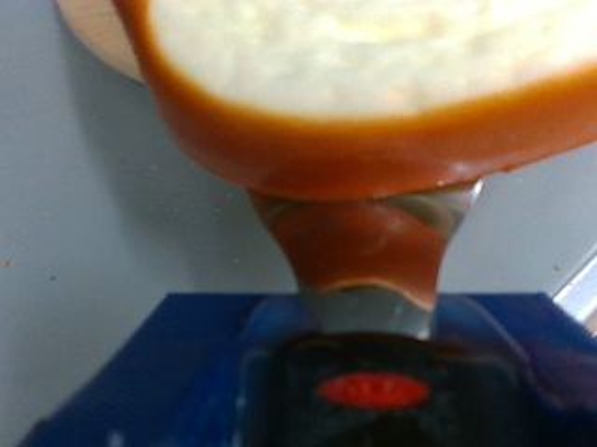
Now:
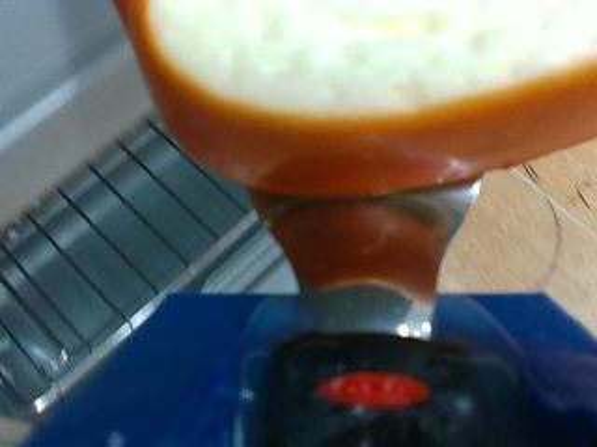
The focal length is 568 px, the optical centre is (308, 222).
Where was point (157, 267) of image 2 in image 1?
out of view
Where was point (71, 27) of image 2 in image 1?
out of view
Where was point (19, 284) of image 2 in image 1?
out of view
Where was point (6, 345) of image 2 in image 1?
out of view
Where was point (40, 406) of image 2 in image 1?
out of view
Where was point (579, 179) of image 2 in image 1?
out of view
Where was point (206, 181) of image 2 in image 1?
out of view
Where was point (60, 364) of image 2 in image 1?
out of view
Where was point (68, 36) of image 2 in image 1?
out of view
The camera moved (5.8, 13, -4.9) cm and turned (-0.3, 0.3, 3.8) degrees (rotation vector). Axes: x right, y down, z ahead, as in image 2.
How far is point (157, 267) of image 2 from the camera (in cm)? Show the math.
Same point in image 1: out of view, so can't triangulate
Estimated depth ≈ 25.8 cm
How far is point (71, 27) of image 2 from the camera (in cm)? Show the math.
Same point in image 1: out of view, so can't triangulate
Estimated depth ≈ 16.8 cm
